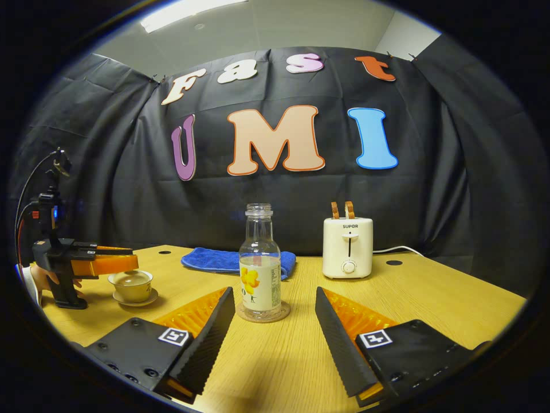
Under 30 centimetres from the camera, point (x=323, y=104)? No
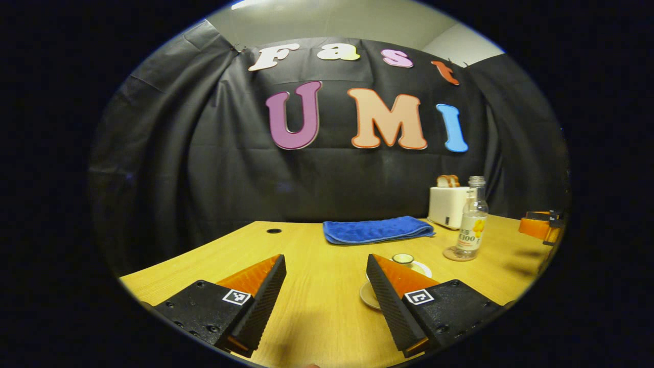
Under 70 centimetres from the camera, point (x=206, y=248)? Yes
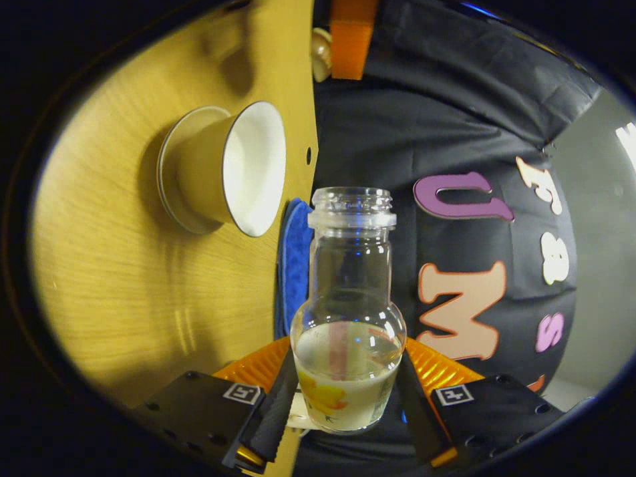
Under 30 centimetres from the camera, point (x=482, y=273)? No
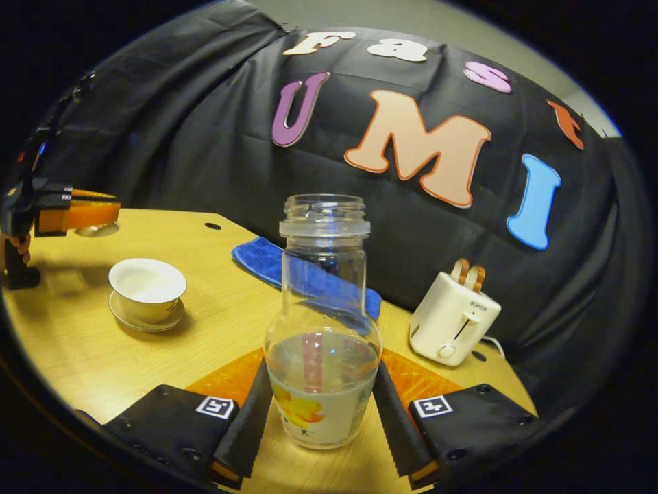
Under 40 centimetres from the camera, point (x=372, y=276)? No
